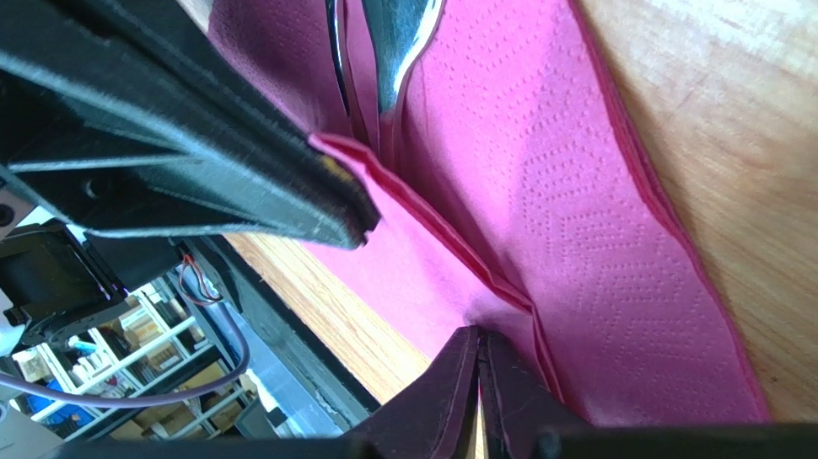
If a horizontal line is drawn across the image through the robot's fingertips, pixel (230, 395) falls below it.
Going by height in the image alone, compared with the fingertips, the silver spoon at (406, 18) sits higher.
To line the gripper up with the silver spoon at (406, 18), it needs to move 13 mm left.
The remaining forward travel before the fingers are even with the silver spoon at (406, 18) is 12 mm.
